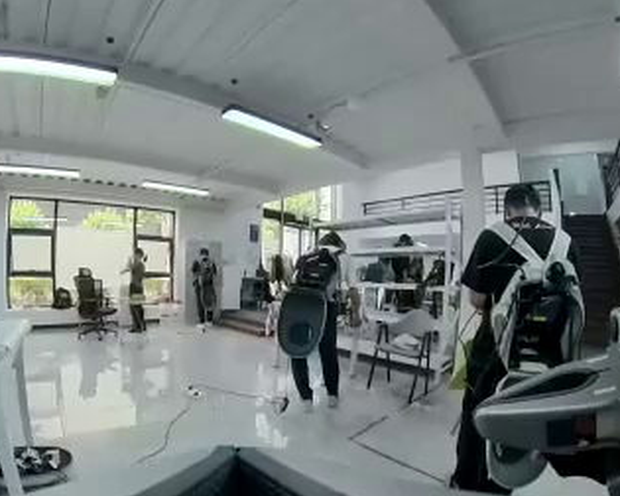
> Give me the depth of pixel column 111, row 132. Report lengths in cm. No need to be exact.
303 cm
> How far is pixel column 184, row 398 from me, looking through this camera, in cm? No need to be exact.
204 cm
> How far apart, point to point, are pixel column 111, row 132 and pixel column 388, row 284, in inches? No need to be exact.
149 in
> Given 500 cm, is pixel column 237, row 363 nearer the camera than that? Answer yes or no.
yes
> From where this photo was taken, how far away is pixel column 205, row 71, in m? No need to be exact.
2.40 m
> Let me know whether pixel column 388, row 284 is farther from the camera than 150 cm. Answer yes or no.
yes
